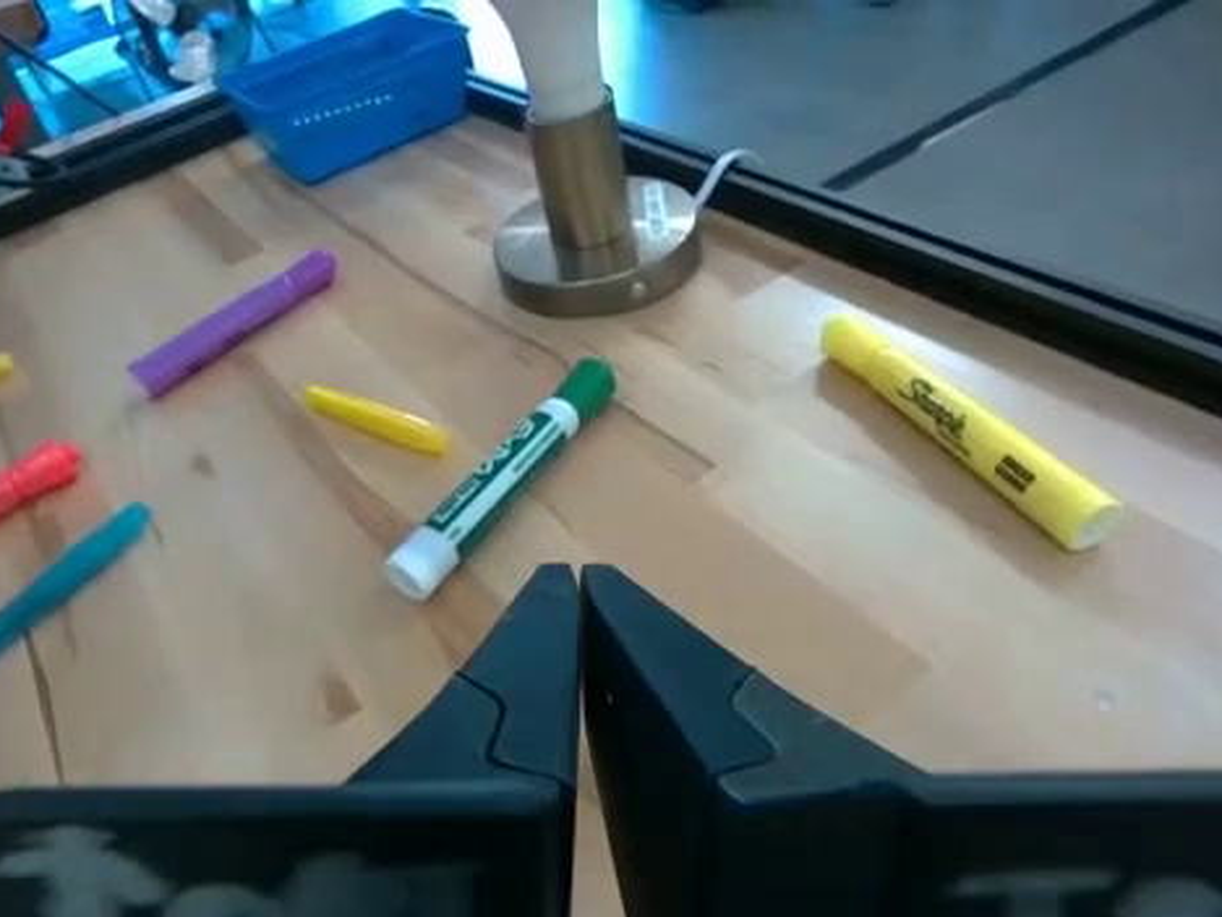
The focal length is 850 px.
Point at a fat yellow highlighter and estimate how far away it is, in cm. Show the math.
Location: (975, 437)
Opposite edges: (823, 329), (1106, 535)
Size in pixels = √((1106 - 823)² + (535 - 329)²) = 350 px
Real size ≈ 12.0 cm
Distance = focal length × real size / size in pixels = 850 × 12.0 / 350 = 29.1 cm
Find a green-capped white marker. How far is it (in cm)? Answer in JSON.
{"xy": [502, 482], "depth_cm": 29.6}
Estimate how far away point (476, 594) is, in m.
0.281
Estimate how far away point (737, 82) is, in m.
2.704
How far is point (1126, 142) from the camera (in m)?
2.005
